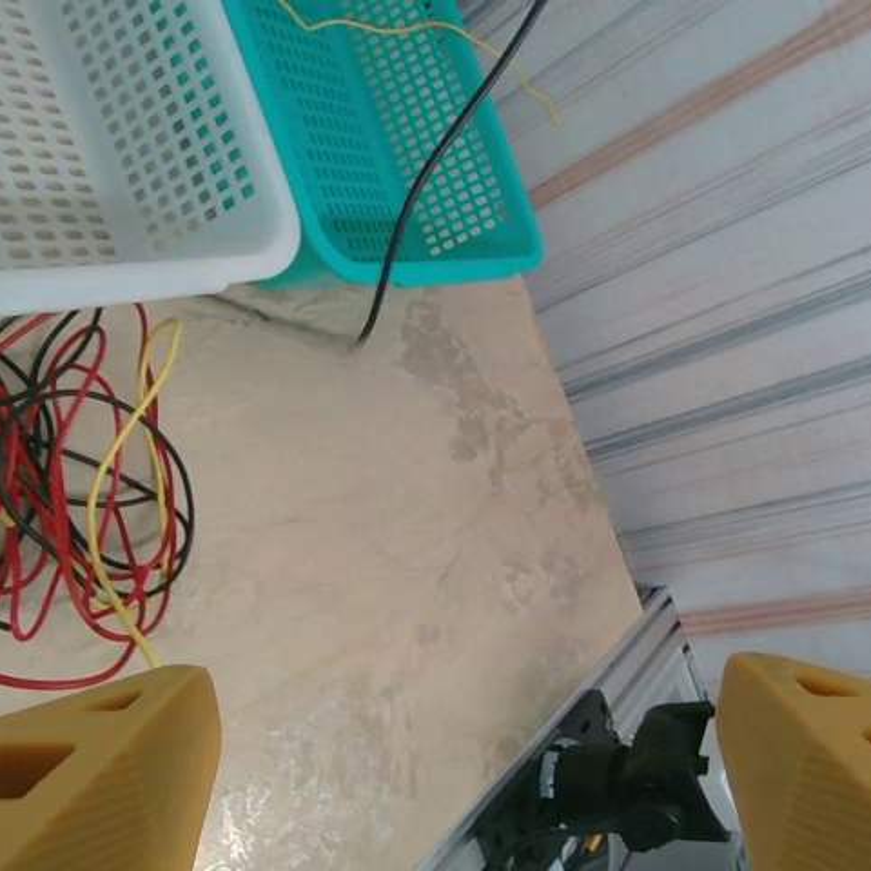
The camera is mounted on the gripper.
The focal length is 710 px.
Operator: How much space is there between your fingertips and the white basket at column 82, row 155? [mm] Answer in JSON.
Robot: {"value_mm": 423}
